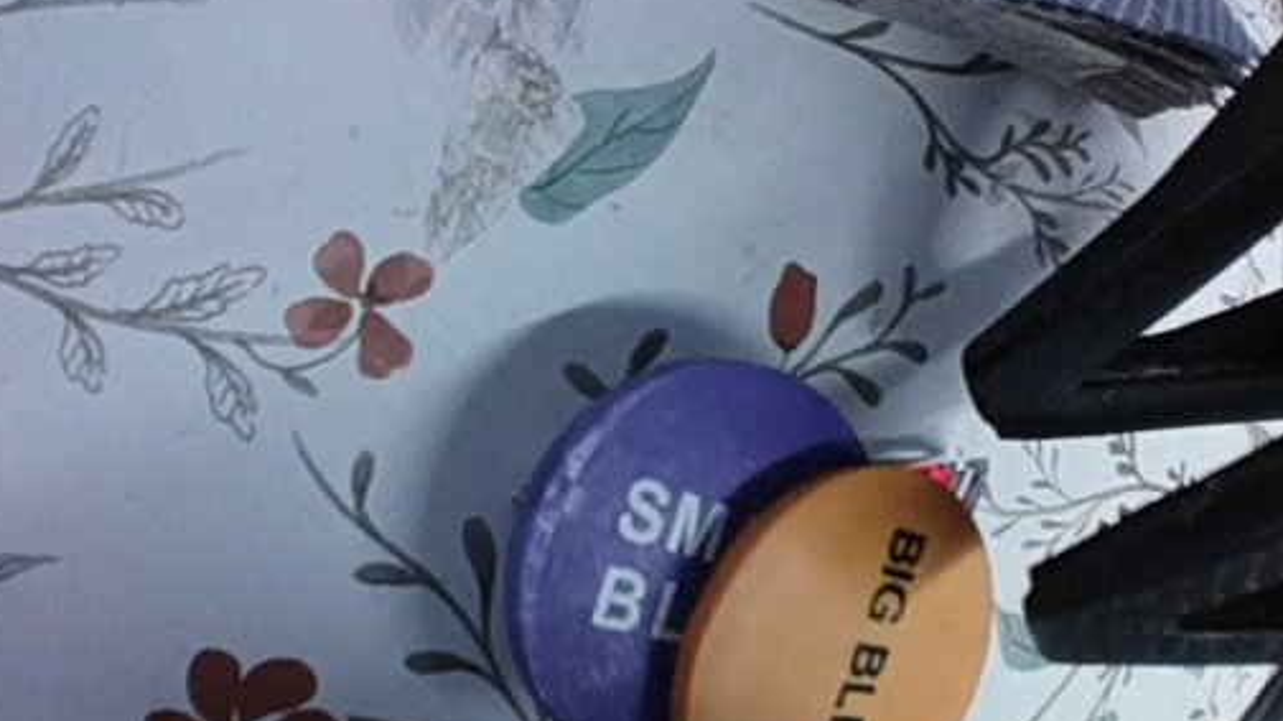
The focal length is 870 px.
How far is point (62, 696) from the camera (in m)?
0.07
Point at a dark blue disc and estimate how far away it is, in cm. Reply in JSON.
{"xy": [640, 498], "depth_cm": 8.4}
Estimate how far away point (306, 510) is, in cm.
8.0
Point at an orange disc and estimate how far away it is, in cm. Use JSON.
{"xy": [831, 663], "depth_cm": 9.3}
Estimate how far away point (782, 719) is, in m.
0.09
